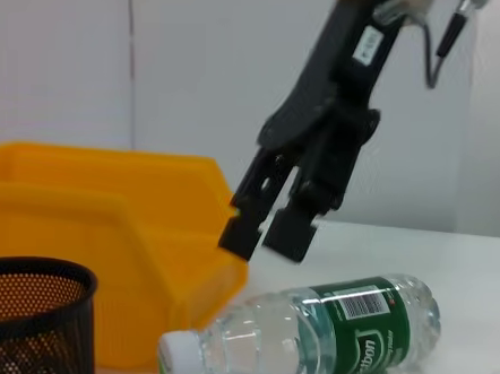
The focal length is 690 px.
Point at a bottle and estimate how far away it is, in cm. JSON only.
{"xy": [326, 335], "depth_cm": 40.3}
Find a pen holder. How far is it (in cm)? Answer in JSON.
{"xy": [2, 327], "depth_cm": 26.3}
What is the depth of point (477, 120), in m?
2.409
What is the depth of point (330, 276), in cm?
63.0
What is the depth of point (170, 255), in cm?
54.6
